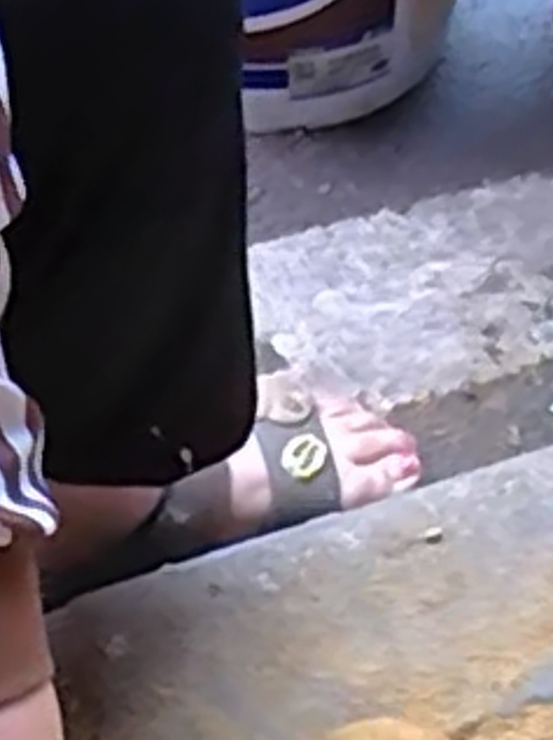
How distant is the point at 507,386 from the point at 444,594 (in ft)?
0.757

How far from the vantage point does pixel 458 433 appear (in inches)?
29.18

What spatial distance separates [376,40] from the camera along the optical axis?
0.846 metres

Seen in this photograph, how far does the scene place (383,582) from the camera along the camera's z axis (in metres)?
0.563

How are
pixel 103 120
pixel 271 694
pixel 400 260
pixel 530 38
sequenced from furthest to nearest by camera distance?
pixel 530 38, pixel 400 260, pixel 271 694, pixel 103 120

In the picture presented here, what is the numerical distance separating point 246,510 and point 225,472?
0.074 ft

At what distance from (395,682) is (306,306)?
324mm

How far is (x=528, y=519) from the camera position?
57.9 cm

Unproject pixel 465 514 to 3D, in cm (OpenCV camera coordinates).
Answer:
(8.5, 6.5, 58.1)

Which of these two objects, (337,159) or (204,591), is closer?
(204,591)

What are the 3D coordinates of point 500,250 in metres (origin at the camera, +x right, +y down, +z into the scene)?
(0.141, -0.075, 0.820)

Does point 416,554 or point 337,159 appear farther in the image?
point 337,159

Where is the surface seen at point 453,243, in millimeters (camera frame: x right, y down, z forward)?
(113, -80, 827)

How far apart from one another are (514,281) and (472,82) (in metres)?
0.190

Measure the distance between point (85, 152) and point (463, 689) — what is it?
287 millimetres

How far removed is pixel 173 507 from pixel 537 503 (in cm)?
17.0

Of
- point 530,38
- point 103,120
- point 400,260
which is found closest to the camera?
point 103,120

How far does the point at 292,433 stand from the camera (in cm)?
67.5

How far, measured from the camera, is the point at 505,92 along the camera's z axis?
36.23 inches

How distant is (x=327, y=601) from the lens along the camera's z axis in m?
0.559

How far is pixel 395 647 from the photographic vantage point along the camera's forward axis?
1.775ft

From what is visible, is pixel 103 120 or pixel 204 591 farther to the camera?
pixel 204 591

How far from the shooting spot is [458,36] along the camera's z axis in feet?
3.150
